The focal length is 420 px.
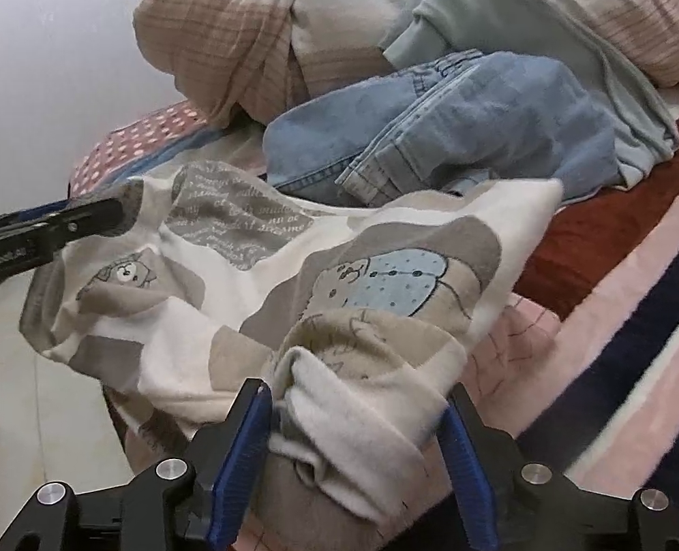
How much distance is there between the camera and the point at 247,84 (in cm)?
45.4

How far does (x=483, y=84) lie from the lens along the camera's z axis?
289 mm

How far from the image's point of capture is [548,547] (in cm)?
5.2

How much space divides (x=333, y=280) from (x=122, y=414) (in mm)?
142

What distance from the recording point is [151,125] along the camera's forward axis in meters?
0.767

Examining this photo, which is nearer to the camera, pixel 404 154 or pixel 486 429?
pixel 486 429

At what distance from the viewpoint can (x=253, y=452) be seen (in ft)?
0.316

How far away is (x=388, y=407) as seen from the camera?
105 millimetres

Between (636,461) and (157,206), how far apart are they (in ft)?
1.098

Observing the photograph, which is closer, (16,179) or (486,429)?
(486,429)

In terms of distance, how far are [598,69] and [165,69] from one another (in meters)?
0.514

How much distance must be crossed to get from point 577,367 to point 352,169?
20.6 centimetres

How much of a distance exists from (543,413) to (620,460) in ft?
0.170

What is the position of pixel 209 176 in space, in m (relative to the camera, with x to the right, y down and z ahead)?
(-0.088, -0.067, 0.270)

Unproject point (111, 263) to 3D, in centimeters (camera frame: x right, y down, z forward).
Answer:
(-14.3, -0.8, 23.7)

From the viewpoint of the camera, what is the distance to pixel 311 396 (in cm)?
11.0

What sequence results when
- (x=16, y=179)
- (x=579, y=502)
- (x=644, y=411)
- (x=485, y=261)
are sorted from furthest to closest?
(x=16, y=179) > (x=644, y=411) > (x=485, y=261) > (x=579, y=502)

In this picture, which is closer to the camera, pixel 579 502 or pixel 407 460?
pixel 579 502

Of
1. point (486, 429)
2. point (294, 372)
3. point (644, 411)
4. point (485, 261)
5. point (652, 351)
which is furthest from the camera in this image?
point (652, 351)

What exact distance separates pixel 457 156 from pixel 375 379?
0.238 m

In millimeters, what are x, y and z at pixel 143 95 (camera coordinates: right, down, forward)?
(-944, -872, 1736)

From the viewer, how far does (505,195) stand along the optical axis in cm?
16.5

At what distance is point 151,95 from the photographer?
1.763 m
